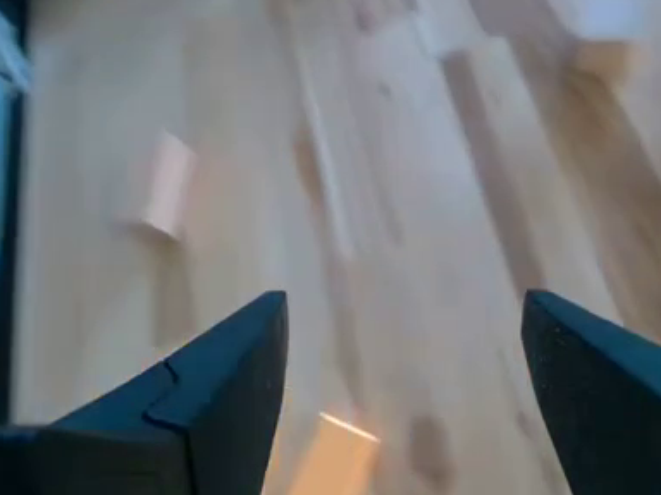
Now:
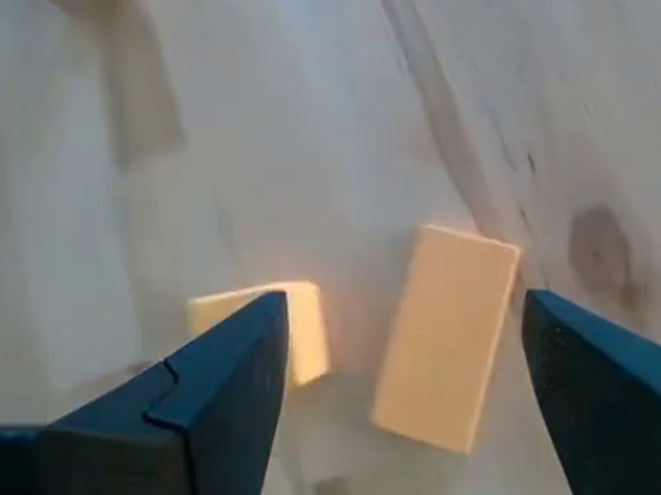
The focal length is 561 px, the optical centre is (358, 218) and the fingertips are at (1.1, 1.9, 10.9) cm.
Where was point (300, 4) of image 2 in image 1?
[279, 261]
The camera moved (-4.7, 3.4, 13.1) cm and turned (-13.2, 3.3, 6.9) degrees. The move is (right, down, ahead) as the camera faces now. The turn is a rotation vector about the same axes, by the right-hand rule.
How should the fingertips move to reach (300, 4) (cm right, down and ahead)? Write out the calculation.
Same point in image 1: (279, 261)
Lens distortion: small
Without the rotation = (279, 261) rotated by (13.2, -3.3, -6.9) degrees = (243, 142)
Disparity in y = 142 − 4 = 138 px
Pixels from centre = 142 − 218 = -76 px
Depth = (focal length × move down − pixels from centre × move ahead) ÷ disparity = (561 × 3.4 − (-76) × 13.1) ÷ 138 = (1907.4 − (-995.6)) ÷ 138 = 2903 ÷ 138 = 21.0 cm
Right of the camera = (x − centre x) × depth ÷ focal length = (300 − 358) × 21.0 ÷ 561 = -2.2 cm
Down from the camera = (y − centre y) × depth ÷ focal length = (4 − 218) × 21.0 ÷ 561 = -8.0 cm
Offset = (right, down, depth) − fingertips = (-2.2, -8.0, 21.0) − (1.1, 1.9, 10.9) = (-3.3, -9.9, 10.1) cm
Would closing now pinch that exact spot? no
